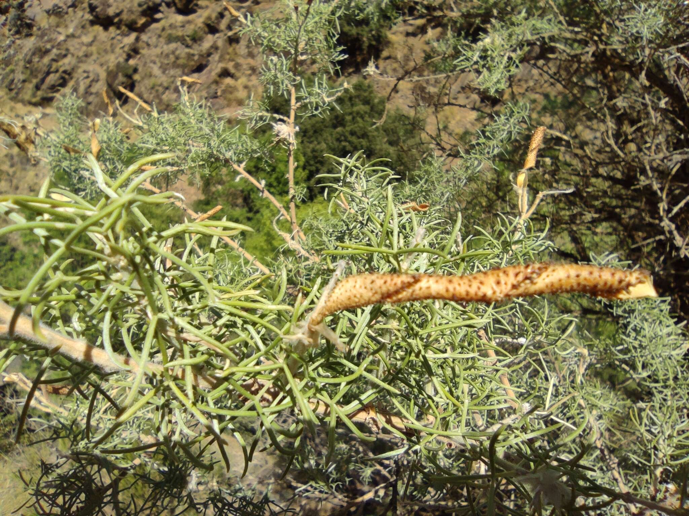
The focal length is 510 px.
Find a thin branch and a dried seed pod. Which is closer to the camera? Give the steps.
Thin branch: at (291, 162), depth ≈ 34.7 cm
Dried seed pod: at (484, 285), depth ≈ 11.9 cm
Compare the depths: 11.9 < 34.7
Closer: dried seed pod
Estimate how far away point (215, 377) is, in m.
0.15
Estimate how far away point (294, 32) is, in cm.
36.6
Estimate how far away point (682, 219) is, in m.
0.47
